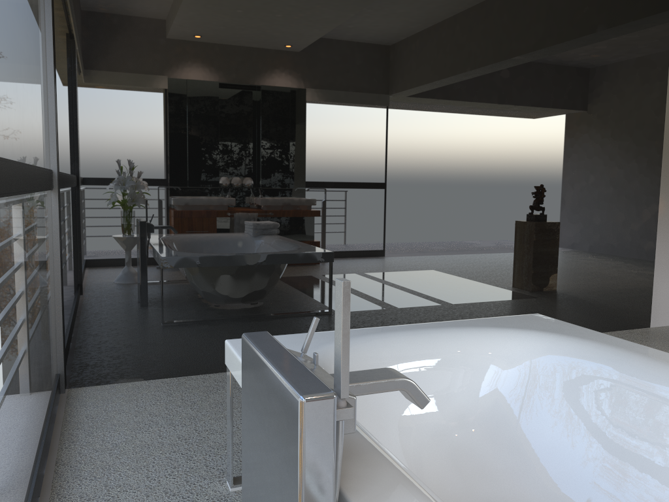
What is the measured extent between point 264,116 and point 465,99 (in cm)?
128

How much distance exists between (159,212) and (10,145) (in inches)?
35.3

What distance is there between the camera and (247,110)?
121 inches

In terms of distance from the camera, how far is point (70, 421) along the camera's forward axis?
2.50 m

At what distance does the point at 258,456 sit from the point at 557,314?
11.0 ft

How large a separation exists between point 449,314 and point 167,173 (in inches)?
75.7

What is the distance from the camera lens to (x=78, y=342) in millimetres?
2888

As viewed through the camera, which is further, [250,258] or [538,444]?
[250,258]

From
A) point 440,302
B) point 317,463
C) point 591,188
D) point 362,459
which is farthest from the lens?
point 591,188

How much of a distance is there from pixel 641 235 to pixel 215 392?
3242 mm

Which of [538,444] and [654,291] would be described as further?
[654,291]

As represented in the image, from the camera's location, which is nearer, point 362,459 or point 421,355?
point 362,459

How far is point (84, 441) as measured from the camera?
2.31 metres

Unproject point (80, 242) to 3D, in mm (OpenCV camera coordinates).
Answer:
(-1249, -15, 2845)

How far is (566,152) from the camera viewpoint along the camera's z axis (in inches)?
154

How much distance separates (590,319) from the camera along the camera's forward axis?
4133 millimetres

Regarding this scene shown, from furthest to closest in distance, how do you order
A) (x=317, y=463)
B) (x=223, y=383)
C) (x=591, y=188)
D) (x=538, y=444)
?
(x=591, y=188) > (x=223, y=383) > (x=538, y=444) > (x=317, y=463)

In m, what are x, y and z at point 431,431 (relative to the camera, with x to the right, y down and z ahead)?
(0.33, 0.64, 1.98)

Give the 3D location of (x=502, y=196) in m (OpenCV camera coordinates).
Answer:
(1.08, -0.31, 3.74)

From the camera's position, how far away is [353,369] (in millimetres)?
1877

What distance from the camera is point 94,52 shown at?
2.78 meters

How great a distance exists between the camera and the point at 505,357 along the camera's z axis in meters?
2.09

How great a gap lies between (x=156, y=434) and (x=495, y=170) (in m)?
2.54
